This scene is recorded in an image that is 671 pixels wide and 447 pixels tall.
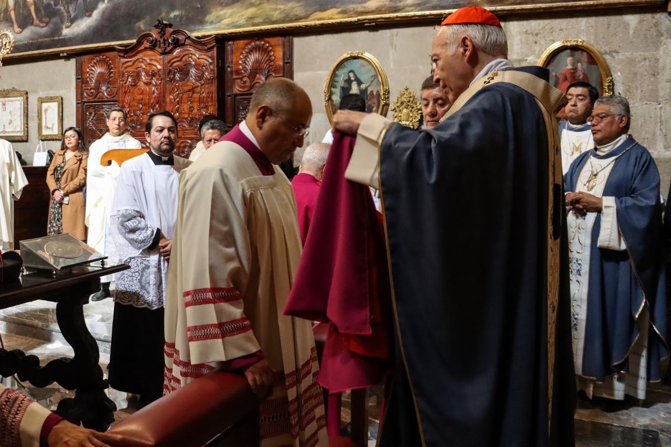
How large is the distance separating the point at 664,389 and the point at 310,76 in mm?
5715

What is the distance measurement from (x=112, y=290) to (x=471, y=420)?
21.1ft

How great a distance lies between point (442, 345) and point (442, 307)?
11 centimetres

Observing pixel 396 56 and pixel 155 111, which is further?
pixel 155 111

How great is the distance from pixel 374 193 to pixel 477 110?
320cm

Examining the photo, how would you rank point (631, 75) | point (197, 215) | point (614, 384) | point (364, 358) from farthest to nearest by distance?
1. point (631, 75)
2. point (614, 384)
3. point (197, 215)
4. point (364, 358)

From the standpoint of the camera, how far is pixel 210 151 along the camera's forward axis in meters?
2.13

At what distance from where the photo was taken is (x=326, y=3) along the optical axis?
773 centimetres

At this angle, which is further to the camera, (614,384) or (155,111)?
(155,111)

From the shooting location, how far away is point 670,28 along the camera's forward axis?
609cm

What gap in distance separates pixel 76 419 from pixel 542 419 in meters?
2.74

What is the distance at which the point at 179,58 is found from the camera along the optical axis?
8586 mm

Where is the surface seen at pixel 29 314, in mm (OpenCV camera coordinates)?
(-3323, 988, 5984)

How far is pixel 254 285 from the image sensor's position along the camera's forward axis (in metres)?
2.09

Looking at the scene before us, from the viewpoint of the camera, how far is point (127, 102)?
29.8ft

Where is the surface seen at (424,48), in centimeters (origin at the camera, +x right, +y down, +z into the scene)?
(117, -229, 721)

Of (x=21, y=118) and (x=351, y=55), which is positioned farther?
(x=21, y=118)

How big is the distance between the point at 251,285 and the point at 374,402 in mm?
2290

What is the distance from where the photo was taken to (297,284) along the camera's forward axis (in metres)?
1.59

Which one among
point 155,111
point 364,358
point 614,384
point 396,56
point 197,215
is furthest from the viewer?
point 155,111

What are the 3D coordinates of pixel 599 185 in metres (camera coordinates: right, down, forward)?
(1.99, -0.29, 4.16)

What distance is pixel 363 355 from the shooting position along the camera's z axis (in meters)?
1.62

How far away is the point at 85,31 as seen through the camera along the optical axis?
9773 millimetres
